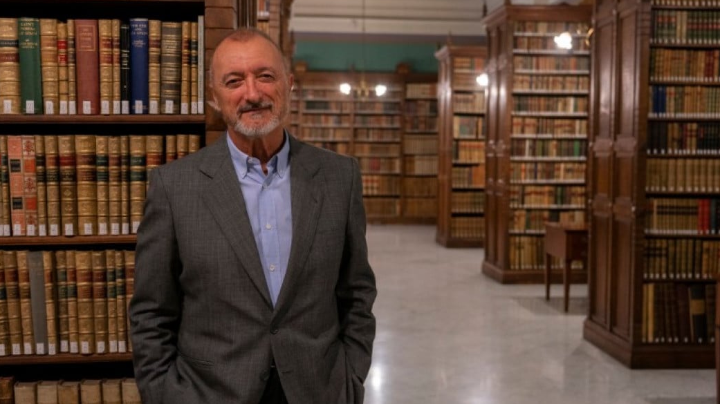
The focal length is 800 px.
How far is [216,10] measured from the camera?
8.66ft

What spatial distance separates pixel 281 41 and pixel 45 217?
4.37 m

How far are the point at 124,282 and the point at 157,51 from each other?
0.78 meters

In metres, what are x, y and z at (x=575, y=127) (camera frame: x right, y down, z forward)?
(2.56, -0.89, 9.47)

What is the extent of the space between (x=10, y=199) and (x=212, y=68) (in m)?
1.09

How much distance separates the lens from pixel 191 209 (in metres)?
1.92

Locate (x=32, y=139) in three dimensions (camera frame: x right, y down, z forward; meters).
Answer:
(-1.09, -0.21, 2.65)

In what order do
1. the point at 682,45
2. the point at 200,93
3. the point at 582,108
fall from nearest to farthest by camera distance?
the point at 200,93
the point at 682,45
the point at 582,108

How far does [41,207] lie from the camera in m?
2.67

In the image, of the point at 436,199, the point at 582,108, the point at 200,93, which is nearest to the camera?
the point at 200,93

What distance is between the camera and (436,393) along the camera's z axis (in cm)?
490

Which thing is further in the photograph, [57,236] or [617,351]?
[617,351]

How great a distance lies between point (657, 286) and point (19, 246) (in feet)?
14.0

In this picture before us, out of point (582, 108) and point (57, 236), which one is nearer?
point (57, 236)

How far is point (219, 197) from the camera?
193cm

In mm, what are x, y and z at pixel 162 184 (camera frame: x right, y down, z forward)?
(-479, -42, 1942)

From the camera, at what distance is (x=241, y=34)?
1.95 m

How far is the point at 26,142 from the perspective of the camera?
265cm

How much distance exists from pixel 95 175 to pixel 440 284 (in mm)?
6615

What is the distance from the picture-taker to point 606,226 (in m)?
5.97

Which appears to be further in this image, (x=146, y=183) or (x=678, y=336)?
(x=678, y=336)

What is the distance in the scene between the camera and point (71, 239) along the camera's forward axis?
2680 millimetres

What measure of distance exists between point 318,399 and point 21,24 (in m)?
1.63
